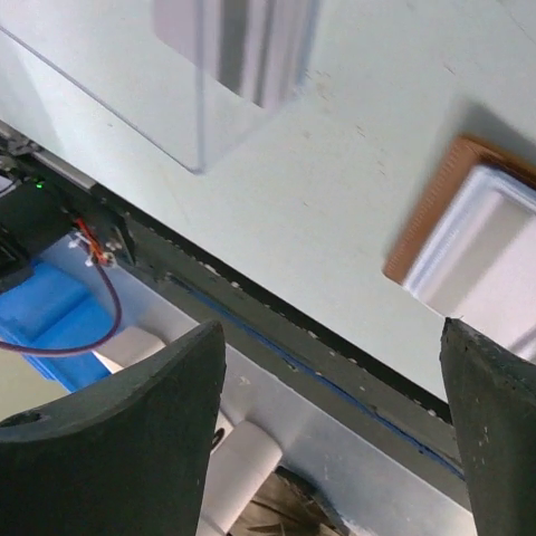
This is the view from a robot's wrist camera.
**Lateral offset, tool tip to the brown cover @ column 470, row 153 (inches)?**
2 in to the right or so.

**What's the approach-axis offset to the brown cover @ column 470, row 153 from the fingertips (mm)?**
Around 63 mm forward.

